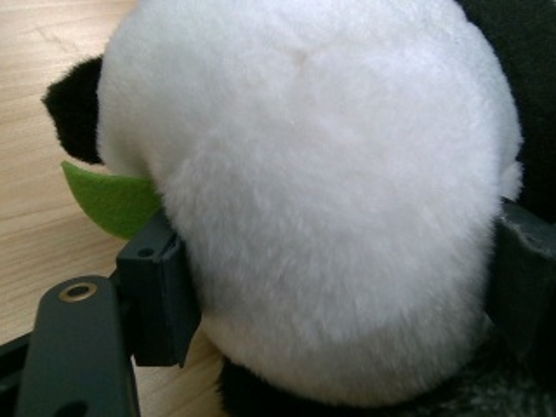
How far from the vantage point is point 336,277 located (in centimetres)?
7.3

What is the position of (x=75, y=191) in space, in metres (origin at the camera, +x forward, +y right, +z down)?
(0.106, -0.055, -0.005)

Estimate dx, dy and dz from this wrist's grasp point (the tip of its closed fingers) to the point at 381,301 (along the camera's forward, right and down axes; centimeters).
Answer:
(-3.8, 0.5, 1.1)

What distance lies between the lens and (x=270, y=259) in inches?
2.84

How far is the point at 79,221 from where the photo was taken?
0.15 m

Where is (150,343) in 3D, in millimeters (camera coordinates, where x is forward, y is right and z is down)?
(75, -25, 27)

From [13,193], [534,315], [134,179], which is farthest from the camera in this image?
[13,193]

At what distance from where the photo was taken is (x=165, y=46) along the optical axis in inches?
3.13

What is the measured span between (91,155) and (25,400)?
0.246 feet

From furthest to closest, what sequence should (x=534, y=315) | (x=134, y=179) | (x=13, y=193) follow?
1. (x=13, y=193)
2. (x=134, y=179)
3. (x=534, y=315)

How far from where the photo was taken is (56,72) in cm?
19.8

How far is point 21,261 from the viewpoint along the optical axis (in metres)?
0.14

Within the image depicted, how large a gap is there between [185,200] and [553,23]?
0.11 metres

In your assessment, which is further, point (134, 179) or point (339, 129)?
point (134, 179)

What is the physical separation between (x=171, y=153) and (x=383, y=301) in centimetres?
5.3

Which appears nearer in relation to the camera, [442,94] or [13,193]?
[442,94]

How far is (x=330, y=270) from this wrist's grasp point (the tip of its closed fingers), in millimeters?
43

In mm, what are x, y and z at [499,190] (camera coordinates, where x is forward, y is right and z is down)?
(81, 49, -4)

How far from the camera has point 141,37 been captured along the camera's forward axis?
0.08 m

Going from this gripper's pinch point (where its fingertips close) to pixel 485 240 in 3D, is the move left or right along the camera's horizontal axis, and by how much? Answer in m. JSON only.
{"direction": "right", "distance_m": 0.027}

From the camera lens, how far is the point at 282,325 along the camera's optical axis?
7.4 cm

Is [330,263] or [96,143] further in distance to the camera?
[96,143]

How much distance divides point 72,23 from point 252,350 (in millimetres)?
230

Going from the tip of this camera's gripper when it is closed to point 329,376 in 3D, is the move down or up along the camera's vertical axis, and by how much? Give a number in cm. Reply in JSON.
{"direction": "down", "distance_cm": 2.6}

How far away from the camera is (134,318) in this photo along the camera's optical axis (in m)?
0.07

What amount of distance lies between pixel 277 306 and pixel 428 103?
49 millimetres
